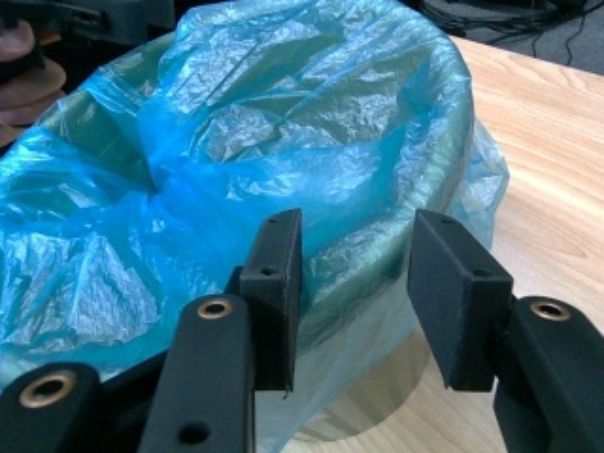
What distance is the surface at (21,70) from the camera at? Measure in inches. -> 10.2 inches
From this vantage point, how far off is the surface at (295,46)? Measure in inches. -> 8.3 inches
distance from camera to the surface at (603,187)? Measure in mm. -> 313 millimeters
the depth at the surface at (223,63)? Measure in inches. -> 8.6 inches
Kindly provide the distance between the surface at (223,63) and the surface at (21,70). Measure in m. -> 0.138 meters
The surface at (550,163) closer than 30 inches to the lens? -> yes
